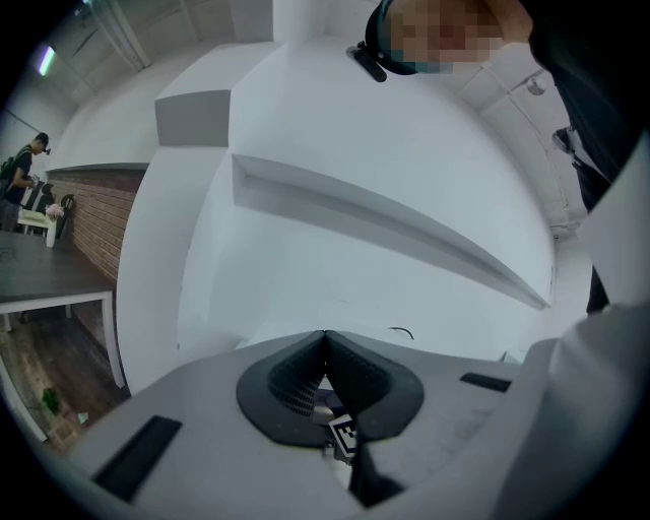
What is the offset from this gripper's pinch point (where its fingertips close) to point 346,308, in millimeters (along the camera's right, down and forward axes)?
(91, 173, 548)

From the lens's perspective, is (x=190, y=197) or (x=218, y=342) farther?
(x=218, y=342)

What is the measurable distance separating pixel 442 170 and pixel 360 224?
0.487 m

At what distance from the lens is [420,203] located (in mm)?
531

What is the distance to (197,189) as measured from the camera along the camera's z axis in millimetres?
403

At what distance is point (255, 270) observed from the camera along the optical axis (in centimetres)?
61.3

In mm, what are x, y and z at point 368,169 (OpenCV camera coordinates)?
(160, -324, 504)

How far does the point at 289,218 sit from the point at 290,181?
0.162 m

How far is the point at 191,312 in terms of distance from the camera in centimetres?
44.0

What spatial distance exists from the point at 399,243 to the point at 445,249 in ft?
1.082

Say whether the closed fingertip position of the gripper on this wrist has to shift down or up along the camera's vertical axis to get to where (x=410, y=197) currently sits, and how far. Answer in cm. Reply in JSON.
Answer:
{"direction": "up", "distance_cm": 28.6}

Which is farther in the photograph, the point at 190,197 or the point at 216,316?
the point at 216,316

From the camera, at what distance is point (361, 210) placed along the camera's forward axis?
0.689 m

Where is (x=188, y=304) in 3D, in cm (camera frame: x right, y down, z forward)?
(-47.6, 16.4, 42.0)

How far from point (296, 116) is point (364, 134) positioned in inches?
11.13

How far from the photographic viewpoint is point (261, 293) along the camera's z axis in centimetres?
61.2

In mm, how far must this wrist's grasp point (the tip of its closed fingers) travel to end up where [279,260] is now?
557

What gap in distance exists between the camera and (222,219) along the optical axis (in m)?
0.550

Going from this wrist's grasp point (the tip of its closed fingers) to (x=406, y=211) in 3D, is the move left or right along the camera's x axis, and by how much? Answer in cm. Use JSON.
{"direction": "right", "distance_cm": 33.3}

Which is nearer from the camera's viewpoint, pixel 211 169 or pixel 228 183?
pixel 211 169

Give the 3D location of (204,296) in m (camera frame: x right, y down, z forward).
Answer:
(-0.488, 0.157, 0.521)

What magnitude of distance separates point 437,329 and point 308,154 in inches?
42.63

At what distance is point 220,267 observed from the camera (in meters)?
0.591

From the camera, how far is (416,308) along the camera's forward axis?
2.318 feet

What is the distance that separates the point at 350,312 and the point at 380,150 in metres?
0.693
